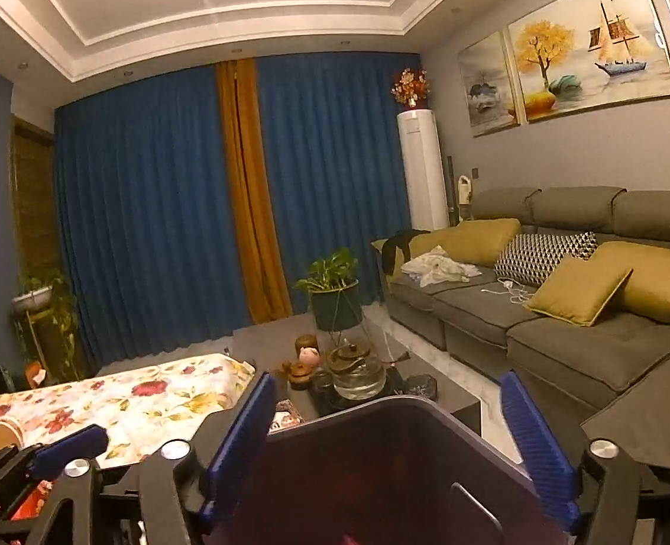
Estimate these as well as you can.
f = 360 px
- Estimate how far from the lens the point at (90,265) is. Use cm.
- 270.7 centimetres
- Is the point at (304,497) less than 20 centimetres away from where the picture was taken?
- Nope
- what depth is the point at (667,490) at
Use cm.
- 4.5 centimetres
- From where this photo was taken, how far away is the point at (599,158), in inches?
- 64.6 inches
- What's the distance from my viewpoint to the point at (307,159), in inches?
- 122.5 inches
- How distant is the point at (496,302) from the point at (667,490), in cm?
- 176.1 centimetres
